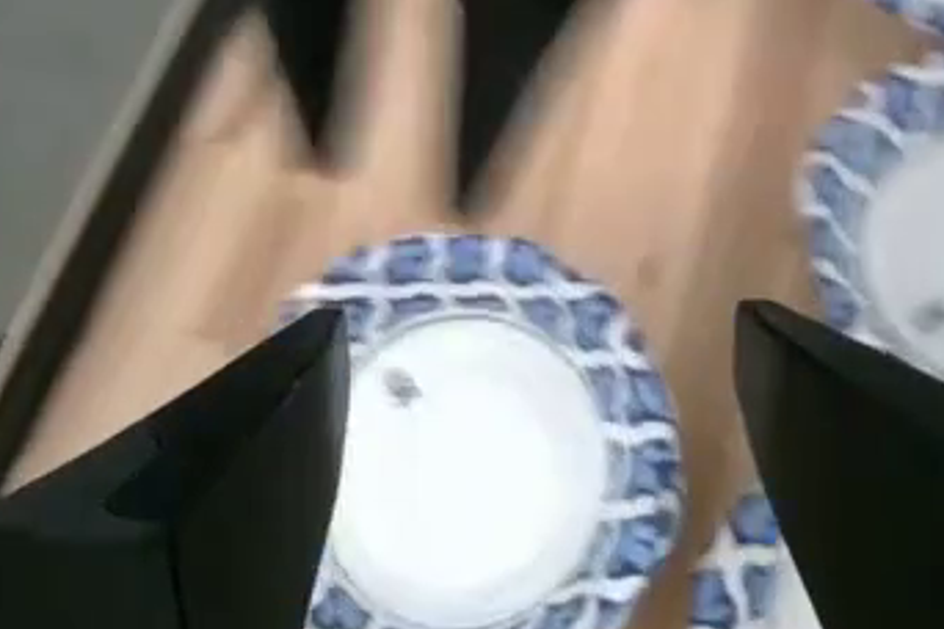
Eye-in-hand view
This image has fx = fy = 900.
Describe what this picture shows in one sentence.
A gripper's black jaws are held open over a round white dish with a blue patterned rim on a wooden surface, with similar dishes partly visible on the right.
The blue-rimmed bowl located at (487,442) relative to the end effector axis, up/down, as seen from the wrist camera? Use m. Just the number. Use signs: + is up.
-0.179
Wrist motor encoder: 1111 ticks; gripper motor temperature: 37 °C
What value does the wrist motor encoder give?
1111 ticks
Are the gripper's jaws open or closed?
Open
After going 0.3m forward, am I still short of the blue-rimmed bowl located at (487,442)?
no
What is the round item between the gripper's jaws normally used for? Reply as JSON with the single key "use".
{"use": "holding or serving food"}
